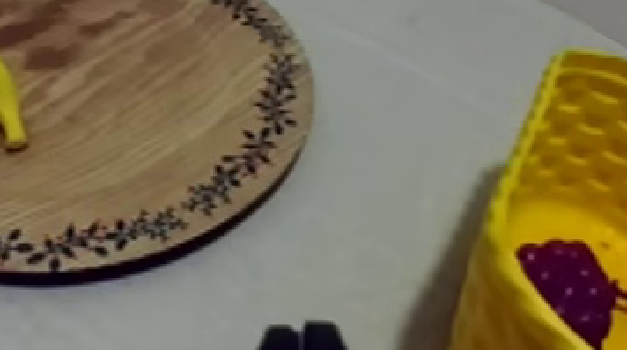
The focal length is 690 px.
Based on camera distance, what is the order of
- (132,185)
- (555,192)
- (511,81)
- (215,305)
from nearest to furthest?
(215,305)
(132,185)
(555,192)
(511,81)

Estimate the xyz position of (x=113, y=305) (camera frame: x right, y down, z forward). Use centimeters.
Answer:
(-8.8, 5.7, 29.0)

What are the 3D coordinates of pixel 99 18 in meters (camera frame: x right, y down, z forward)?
(-0.140, -0.103, 0.427)

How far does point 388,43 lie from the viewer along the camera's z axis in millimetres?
481

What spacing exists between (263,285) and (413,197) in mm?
107

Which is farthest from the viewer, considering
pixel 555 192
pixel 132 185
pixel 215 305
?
pixel 555 192

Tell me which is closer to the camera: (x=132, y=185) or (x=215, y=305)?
(x=215, y=305)

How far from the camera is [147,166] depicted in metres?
0.346

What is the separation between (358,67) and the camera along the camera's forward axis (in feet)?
1.479

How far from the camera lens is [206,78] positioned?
40.4cm

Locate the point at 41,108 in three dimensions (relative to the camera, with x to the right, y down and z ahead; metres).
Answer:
(-0.151, -0.038, 0.359)

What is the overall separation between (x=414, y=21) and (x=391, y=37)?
3.6 centimetres

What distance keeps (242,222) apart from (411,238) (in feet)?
0.291

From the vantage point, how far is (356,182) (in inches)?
14.87

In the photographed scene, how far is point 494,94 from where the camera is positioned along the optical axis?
46.9 cm

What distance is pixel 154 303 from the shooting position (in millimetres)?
296

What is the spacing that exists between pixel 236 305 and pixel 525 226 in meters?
0.178

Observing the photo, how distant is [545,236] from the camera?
1.250 feet

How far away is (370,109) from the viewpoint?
42.5 cm

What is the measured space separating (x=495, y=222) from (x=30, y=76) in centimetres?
28.0

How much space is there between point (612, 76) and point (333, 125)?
0.163m

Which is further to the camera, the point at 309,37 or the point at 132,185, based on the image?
the point at 309,37

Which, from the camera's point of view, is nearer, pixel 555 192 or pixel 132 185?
pixel 132 185
